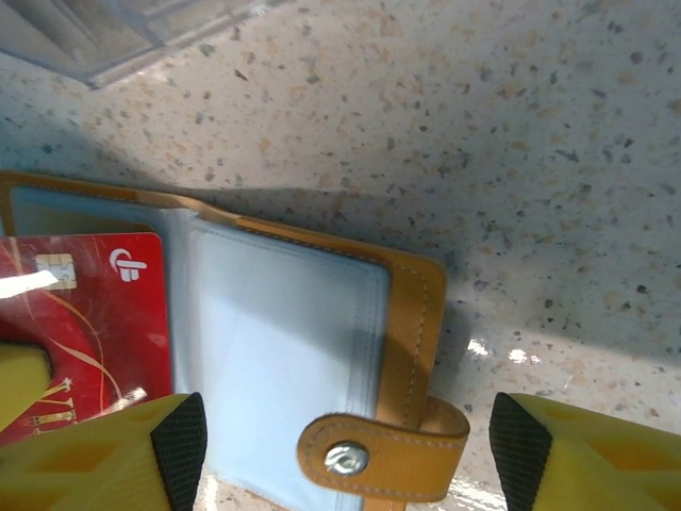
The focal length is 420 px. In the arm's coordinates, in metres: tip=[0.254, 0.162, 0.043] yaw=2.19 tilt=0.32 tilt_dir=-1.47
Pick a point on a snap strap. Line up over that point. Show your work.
Snap strap: pixel (367, 460)
Where the gripper would land: (368, 367)
Error right in the picture ≈ 0.003 m
Error up in the picture ≈ -0.016 m
Picture right, in the arm's axes = (cos(yaw), sin(yaw)) = (cos(2.19), sin(2.19)) = (-0.580, 0.814)
Picture up, in the arm's axes = (-sin(yaw), cos(yaw)) = (-0.814, -0.580)
Move = error right · picture right + error up · picture up = 0.003 · (-0.580, 0.814) + (-0.016) · (-0.814, -0.580) = (0.011, 0.012) m
Goal = tip + move = (0.254, 0.162) + (0.011, 0.012) = (0.265, 0.174) m
Distance to move = √(0.011² + 0.012²) = 0.016 m
Lined up before moving (within 0.02 m)? 0.016 < 0.02, so yes
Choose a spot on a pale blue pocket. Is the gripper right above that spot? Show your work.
Pale blue pocket: pixel (287, 351)
Where the gripper would land: (368, 367)
Error right in the picture ≈ -0.025 m
Error up in the picture ≈ -0.002 m
Picture right, in the arm's axes = (cos(yaw), sin(yaw)) = (cos(2.19), sin(2.19)) = (-0.580, 0.814)
Picture up, in the arm's axes = (-sin(yaw), cos(yaw)) = (-0.814, -0.580)
Move = error right · picture right + error up · picture up = -0.025 · (-0.580, 0.814) + (-0.002) · (-0.814, -0.580) = (0.016, -0.019) m
Goal = tip + move = (0.254, 0.162) + (0.016, -0.019) = (0.270, 0.143) m
Distance to move = √(0.016² + (-0.019)²) = 0.025 m
Lined up (within 0.02 m)? 0.025 ≥ 0.02, so no
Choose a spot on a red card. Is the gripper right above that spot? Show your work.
Red card: pixel (85, 319)
Where the gripper would land: (368, 367)
Error right in the picture ≈ -0.085 m
Error up in the picture ≈ 0.007 m
Picture right, in the arm's axes = (cos(yaw), sin(yaw)) = (cos(2.19), sin(2.19)) = (-0.580, 0.814)
Picture up, in the arm's axes = (-sin(yaw), cos(yaw)) = (-0.814, -0.580)
Move = error right · picture right + error up · picture up = -0.085 · (-0.580, 0.814) + 0.007 · (-0.814, -0.580) = (0.044, -0.073) m
Goal = tip + move = (0.254, 0.162) + (0.044, -0.073) = (0.298, 0.089) m
Distance to move = √(0.044² + (-0.073)²) = 0.085 m
Lined up (within 0.02 m)? 0.085 ≥ 0.02, so no
